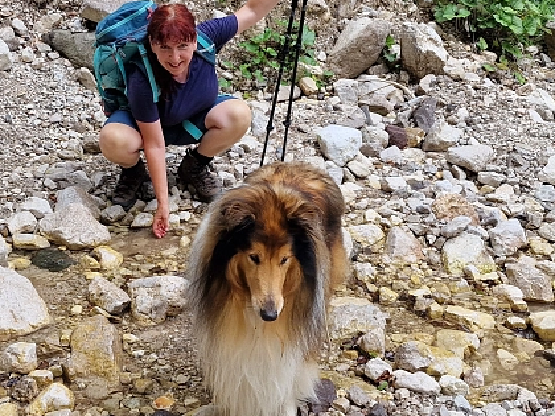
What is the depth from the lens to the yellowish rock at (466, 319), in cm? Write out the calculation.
Edges: (442, 312), (495, 326)
Physical size across the line of sight: about 28.5 cm
Size in the image = sqrt((495 - 442)^2 + (326 - 312)^2) = 55 px
Focal length: about 750 px
Distance = focal length * physical size / size in the image = 750 * 28.5 / 55 = 388.6 cm
